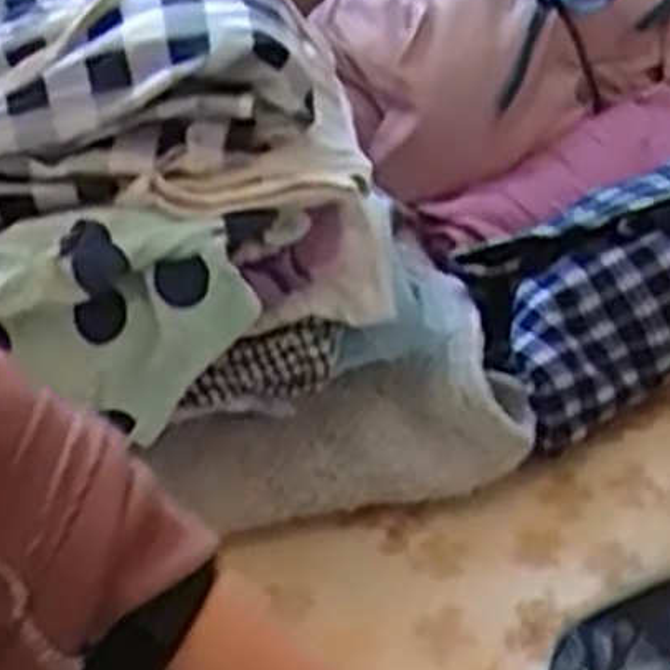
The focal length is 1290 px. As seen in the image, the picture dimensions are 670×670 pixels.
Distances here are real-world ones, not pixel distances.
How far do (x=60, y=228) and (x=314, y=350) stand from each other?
0.13 metres

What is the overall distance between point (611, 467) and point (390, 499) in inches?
4.85

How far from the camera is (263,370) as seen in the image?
2.134 ft

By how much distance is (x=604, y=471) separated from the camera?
702mm

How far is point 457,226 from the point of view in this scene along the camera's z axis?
0.80m

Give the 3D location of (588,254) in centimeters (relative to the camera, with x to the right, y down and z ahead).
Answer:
(14.0, -4.4, 71.2)

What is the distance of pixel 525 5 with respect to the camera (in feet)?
2.73

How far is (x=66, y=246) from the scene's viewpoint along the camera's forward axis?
626 millimetres

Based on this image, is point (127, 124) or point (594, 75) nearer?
point (127, 124)

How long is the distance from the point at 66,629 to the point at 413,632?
312 millimetres

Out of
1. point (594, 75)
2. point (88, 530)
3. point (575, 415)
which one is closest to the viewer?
point (88, 530)

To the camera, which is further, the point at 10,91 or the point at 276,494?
the point at 276,494

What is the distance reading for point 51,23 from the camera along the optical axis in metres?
0.66

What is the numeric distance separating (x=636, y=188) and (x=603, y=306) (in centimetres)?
7.7

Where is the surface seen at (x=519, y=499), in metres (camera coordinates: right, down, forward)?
(0.101, 0.090, 0.702)

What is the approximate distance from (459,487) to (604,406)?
0.09 m

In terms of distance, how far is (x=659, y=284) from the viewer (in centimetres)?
70.0

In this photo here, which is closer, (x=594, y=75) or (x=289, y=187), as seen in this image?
(x=289, y=187)

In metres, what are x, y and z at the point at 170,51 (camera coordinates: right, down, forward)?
(-0.076, -0.131, 0.619)

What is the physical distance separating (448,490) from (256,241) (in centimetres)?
17.9

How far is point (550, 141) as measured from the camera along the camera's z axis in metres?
0.82

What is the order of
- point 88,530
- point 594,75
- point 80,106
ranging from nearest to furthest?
point 88,530
point 80,106
point 594,75

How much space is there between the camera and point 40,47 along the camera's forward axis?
65.2 cm
